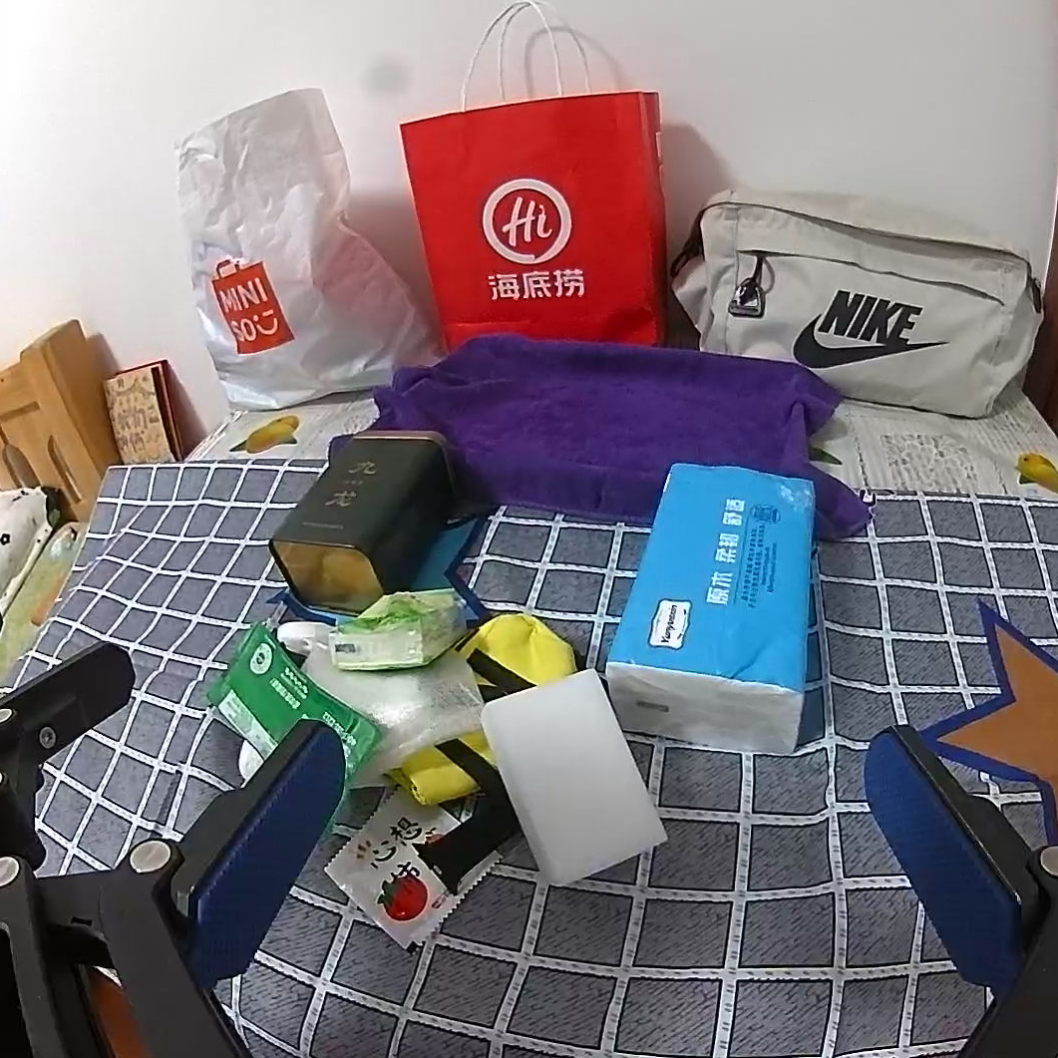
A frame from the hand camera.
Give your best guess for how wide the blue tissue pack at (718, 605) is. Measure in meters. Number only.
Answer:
0.088
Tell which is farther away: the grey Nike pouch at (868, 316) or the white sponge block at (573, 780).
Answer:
grey Nike pouch
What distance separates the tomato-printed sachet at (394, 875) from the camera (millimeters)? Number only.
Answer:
239
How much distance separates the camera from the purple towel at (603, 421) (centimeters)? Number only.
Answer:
50.9
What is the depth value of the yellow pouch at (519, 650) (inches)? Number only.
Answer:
12.1
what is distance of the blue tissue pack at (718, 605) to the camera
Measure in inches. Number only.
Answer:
10.9
